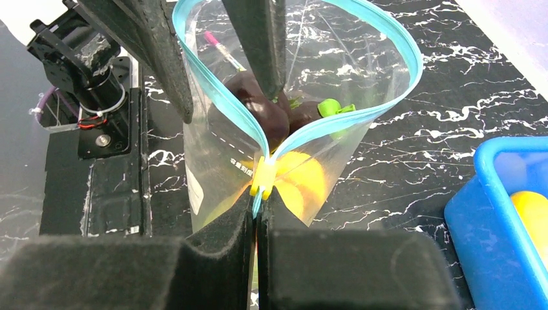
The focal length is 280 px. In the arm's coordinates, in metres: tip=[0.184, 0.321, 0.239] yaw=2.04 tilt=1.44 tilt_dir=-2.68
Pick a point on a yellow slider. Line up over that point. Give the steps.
Yellow slider: at (262, 178)
Where the gripper would land: (258, 190)
Offset right in the picture ≈ 0.000 m
Offset up in the picture ≈ -0.006 m (as if seen from straight overhead; perspective puts the point's pixel above the landing spot)
Picture right, in the arm's axes = (cos(yaw), sin(yaw)) = (cos(2.04), sin(2.04)) = (-0.452, 0.892)
Picture up, in the arm's axes = (-sin(yaw), cos(yaw)) = (-0.892, -0.452)
Move = offset right × picture right + offset up × picture up = 0.000 × (-0.452, 0.892) + (-0.006) × (-0.892, -0.452) = (0.005, 0.003) m
Target = tip + move = (0.184, 0.321) + (0.005, 0.003) = (0.189, 0.324) m
Length of the move = √(0.005² + 0.003²) = 0.006 m
Lined up before the move (within 0.02 m)? 0.006 < 0.02, so yes
